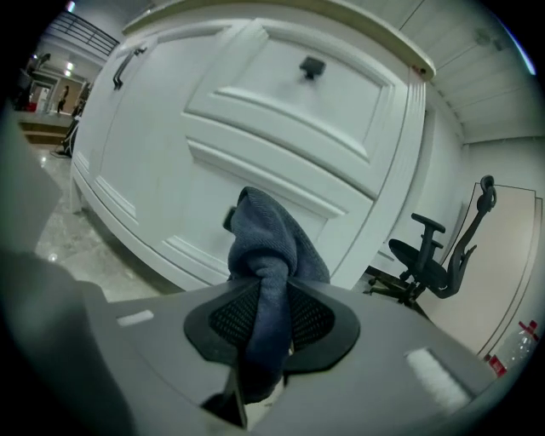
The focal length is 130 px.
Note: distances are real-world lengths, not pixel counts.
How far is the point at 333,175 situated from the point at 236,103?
0.488 ft

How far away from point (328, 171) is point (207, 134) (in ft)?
0.506

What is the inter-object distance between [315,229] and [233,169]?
0.399 feet

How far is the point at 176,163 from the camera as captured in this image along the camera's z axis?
0.141m

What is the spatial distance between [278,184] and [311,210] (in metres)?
0.050

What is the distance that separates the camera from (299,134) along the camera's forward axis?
132 mm

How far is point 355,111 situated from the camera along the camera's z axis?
0.123 metres

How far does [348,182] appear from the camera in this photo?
14.1cm

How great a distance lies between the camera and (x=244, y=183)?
0.144 meters

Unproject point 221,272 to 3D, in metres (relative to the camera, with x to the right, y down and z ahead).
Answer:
(-0.077, 0.082, 0.165)

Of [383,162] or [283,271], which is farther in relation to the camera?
[383,162]

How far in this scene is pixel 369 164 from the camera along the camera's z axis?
136mm

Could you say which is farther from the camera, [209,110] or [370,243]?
[370,243]

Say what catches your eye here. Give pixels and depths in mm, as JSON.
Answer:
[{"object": "bunched blue cloth", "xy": [267, 248], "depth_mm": 100}]

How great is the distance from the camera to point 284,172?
14.1 centimetres

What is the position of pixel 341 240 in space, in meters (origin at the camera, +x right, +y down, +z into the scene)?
(0.085, 0.033, 0.155)

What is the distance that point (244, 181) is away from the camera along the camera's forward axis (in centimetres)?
14.4

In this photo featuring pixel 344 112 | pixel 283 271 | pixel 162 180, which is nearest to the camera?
pixel 283 271
